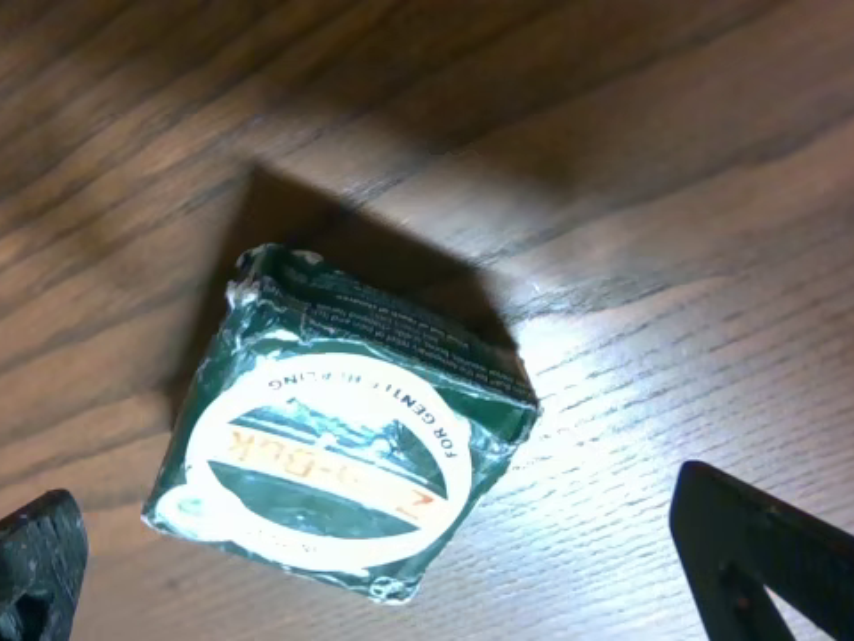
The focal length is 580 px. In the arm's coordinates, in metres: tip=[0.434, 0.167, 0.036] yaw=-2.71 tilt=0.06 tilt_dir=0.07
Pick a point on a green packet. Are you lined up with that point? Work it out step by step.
Green packet: pixel (358, 415)
Spot straight below the gripper: (367, 465)
Gap right in the picture ≈ -0.001 m
Gap up in the picture ≈ 0.012 m
Picture right, in the arm's axes = (cos(yaw), sin(yaw)) = (cos(-2.71), sin(-2.71)) = (-0.908, -0.418)
Picture up, in the arm's axes = (-sin(yaw), cos(yaw)) = (0.418, -0.908)
Move = gap right × picture right + gap up × picture up = -0.001 × (-0.908, -0.418) + 0.012 × (0.418, -0.908) = (0.006, -0.010) m
Target = tip + move = (0.434, 0.167) + (0.006, -0.010) = (0.440, 0.157) m
Length of the move = √(0.006² + (-0.010)²) = 0.012 m
Lined up (within 0.02 m)? 0.012 < 0.02, so yes
